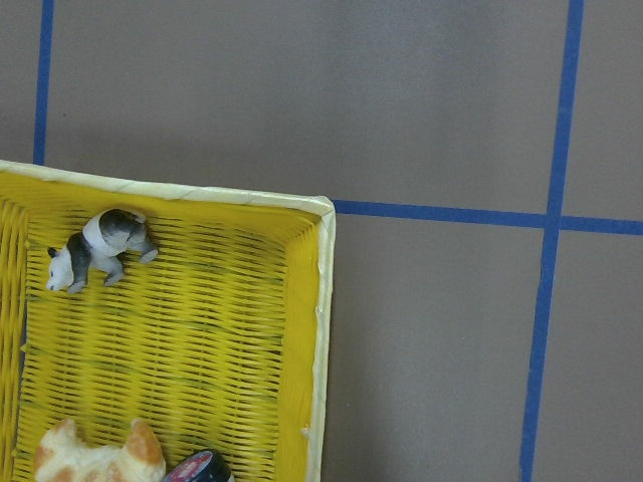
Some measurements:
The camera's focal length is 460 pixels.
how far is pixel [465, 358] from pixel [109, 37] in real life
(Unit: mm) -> approx. 371 millimeters
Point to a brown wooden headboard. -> not in view
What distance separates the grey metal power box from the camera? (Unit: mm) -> not visible
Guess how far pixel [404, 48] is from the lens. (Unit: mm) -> approx. 339 millimeters
